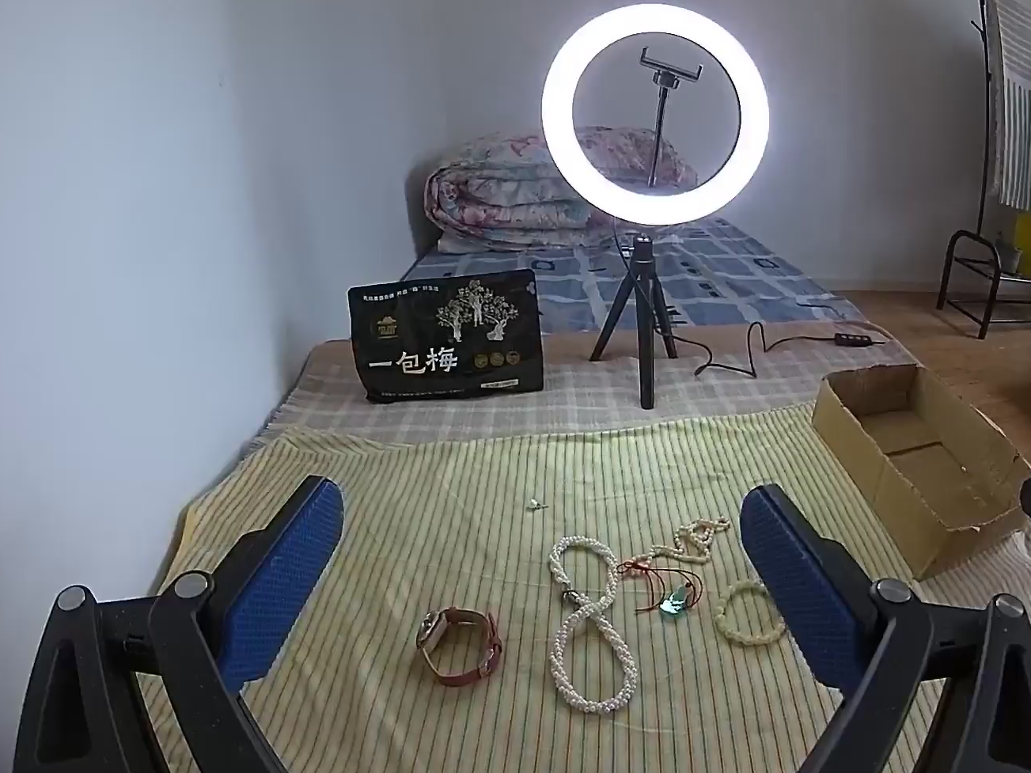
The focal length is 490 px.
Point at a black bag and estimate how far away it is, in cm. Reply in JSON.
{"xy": [426, 337], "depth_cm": 58.6}
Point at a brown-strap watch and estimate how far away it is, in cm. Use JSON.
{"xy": [436, 623], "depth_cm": 29.4}
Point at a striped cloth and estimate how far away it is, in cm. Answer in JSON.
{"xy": [365, 740], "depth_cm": 21.9}
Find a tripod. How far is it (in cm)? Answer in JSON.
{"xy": [642, 273], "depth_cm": 57.9}
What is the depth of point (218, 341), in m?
0.47
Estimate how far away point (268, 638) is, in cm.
6.7
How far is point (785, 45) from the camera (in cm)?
141.3
